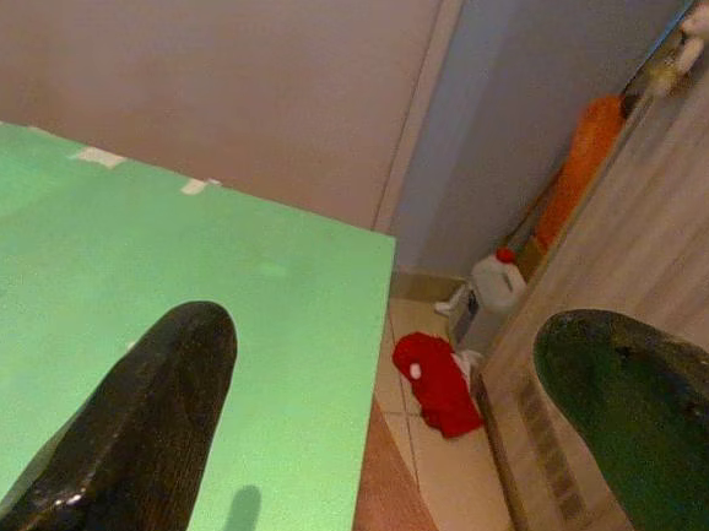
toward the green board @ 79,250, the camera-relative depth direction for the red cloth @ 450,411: closer
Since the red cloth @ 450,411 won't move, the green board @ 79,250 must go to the right in the image to meet it.
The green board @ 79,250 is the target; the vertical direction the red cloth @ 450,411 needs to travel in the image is up.
